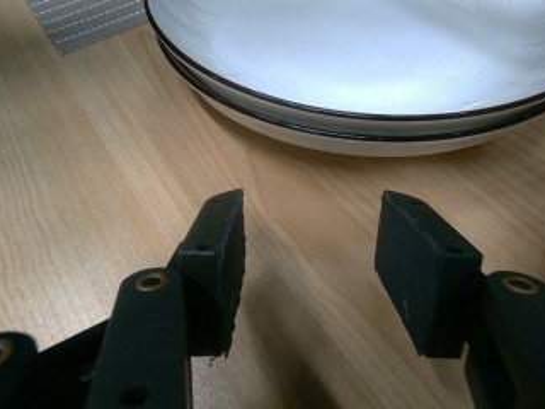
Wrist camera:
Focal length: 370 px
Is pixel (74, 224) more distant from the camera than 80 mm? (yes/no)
yes

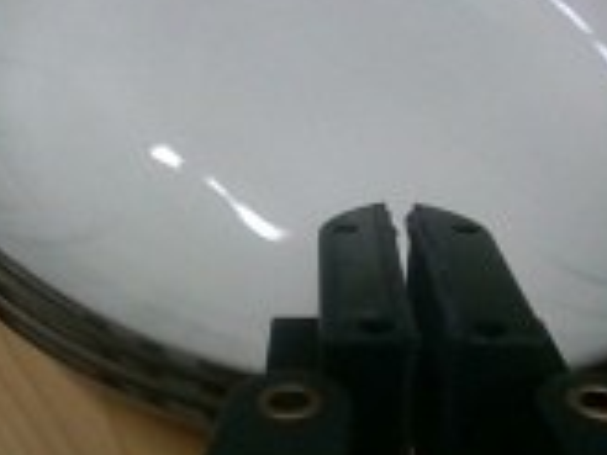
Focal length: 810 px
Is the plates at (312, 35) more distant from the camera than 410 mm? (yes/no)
no

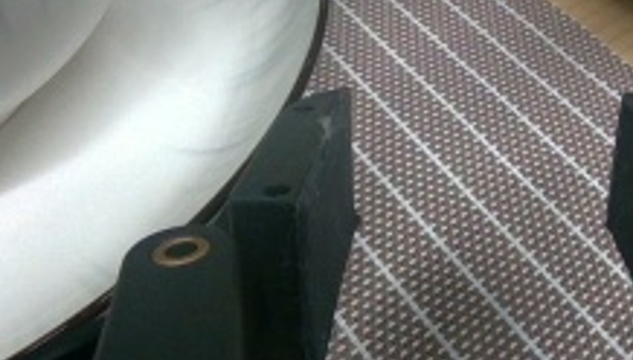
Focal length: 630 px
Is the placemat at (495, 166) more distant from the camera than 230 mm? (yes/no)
no

